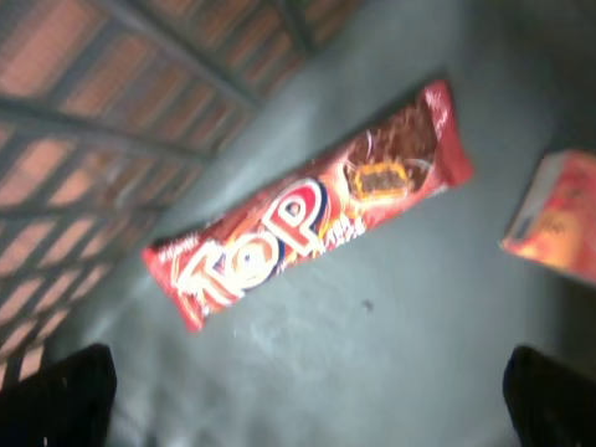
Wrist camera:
(1) Camera distance of the point at [361, 157] (millimetres)? A rough figure will do. Spell it out.
Solution: one hundred ninety-nine millimetres
(2) Camera distance of the point at [230, 67] (millimetres)? A rough figure will do. Spell it out.
Solution: one hundred seventy-six millimetres
(3) Camera distance of the point at [220, 191] (millimetres)? A rough figure will do. Spell it out.
Solution: two hundred twenty-five millimetres
(4) Camera distance of the point at [455, 366] (millimetres)? A rough figure will do. Spell it out.
Solution: two hundred eighteen millimetres
(5) Camera distance of the point at [473, 98] (millimetres)? A rough figure will do. Spell it out.
Solution: two hundred two millimetres
